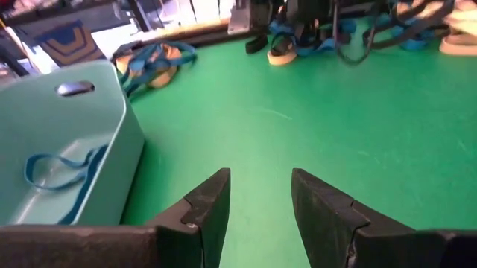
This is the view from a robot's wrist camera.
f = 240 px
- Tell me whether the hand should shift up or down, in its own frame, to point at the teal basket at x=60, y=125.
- down
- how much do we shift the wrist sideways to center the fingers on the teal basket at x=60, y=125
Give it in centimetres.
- left by 28.8 centimetres
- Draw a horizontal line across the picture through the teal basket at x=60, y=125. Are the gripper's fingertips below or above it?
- below
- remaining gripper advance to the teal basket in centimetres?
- 25.4 centimetres
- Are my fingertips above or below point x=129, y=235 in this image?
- above
